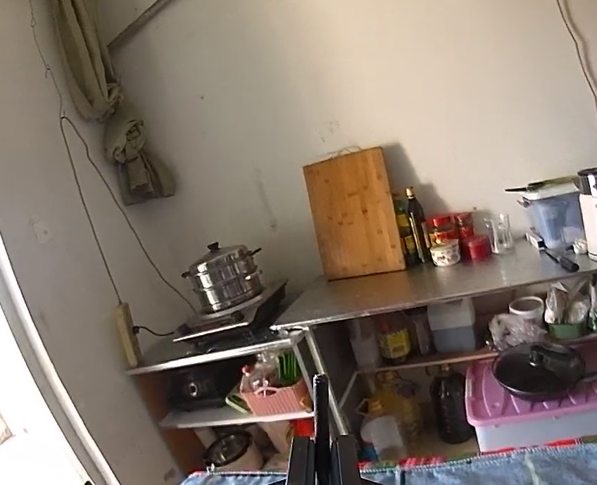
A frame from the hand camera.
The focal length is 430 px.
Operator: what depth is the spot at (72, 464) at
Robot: 130.3 cm
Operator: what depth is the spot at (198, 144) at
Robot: 175.7 cm
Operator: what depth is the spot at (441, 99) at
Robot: 142.0 cm
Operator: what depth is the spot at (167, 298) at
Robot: 179.5 cm
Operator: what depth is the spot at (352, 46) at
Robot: 148.3 cm
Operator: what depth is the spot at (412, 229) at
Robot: 149.0 cm
